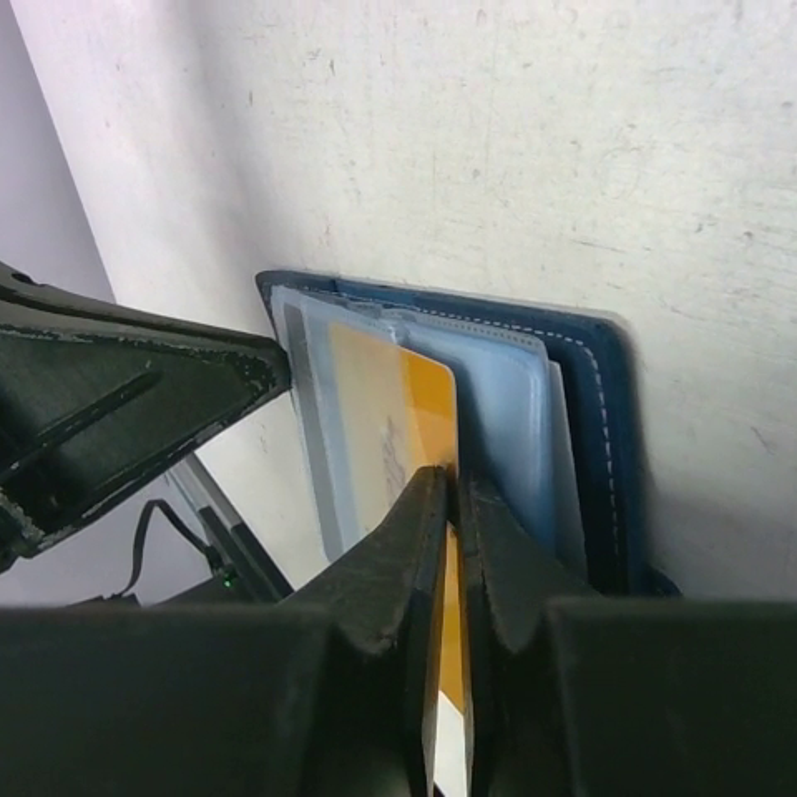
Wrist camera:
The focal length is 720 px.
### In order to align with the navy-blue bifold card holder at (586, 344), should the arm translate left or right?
right

